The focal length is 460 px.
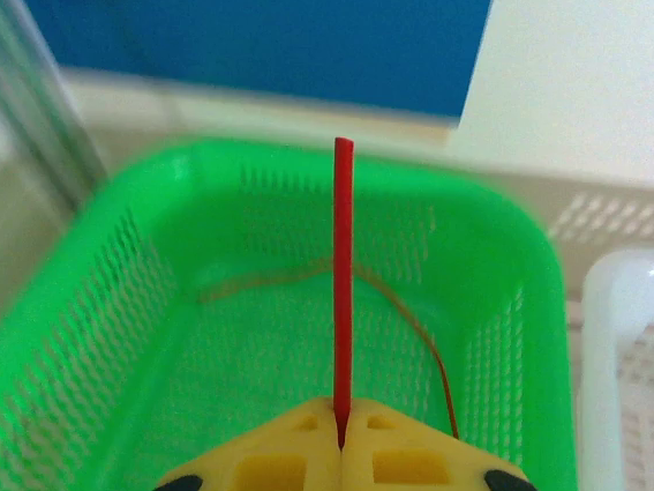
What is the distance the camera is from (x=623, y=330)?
9.87 inches

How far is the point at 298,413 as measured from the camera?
84mm

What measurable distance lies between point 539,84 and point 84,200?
0.33 meters

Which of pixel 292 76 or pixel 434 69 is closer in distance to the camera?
pixel 434 69

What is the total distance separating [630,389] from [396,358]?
147mm

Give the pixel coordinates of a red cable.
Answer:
(343, 291)

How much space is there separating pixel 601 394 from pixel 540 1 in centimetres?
17.2

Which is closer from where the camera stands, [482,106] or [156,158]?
[482,106]

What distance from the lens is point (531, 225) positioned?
25.0 cm

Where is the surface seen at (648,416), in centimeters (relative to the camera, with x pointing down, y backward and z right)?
(10.5, -27.1, 19.9)

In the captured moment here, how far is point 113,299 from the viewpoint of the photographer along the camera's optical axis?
10.47 inches

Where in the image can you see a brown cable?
(423, 333)

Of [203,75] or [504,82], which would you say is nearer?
[504,82]

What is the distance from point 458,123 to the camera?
0.852 ft

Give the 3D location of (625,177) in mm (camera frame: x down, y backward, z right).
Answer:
(-40, -262, 176)

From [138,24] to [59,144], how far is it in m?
0.12

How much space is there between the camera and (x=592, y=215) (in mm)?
289

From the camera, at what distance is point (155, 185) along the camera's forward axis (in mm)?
283

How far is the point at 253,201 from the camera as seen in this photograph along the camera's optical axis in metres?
0.31
